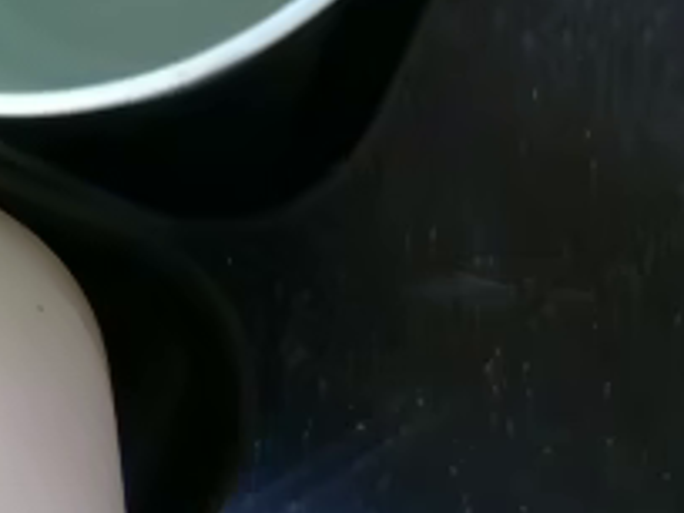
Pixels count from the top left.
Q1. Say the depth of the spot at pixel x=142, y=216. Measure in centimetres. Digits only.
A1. 16.0

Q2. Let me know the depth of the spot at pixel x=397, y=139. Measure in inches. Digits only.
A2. 6.5

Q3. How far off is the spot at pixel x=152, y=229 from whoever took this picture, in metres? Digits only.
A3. 0.160

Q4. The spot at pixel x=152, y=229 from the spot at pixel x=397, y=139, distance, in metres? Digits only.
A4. 0.037

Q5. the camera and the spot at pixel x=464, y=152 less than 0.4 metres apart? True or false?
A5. True

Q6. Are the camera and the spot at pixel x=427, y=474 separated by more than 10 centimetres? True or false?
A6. True

